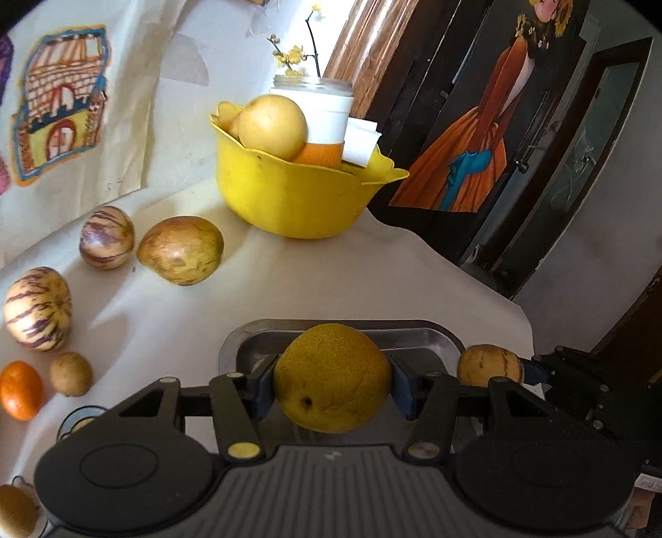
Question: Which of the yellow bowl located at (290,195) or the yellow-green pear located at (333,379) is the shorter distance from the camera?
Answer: the yellow-green pear

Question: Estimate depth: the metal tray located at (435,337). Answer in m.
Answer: 0.264 m

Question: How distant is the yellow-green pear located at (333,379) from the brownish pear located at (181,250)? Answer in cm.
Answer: 14.9 cm

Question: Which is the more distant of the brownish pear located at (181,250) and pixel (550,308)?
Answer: pixel (550,308)

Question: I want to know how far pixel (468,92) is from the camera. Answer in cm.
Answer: 58.9 cm

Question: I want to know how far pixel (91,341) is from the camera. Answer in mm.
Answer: 153 mm

